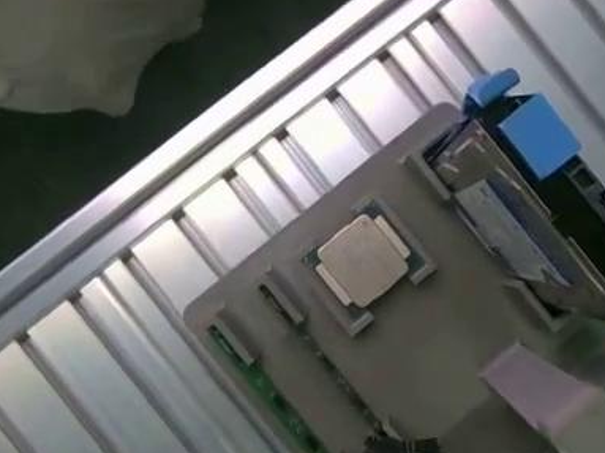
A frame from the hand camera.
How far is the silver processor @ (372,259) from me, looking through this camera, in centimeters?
It's 36.0 cm away.
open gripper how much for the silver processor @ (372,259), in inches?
1.9 in wide.
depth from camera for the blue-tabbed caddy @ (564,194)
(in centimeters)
The depth is 22.9 cm.
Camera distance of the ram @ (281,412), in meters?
I'd estimate 0.348 m.
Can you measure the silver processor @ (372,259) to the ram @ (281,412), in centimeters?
Close to 10.0 cm.
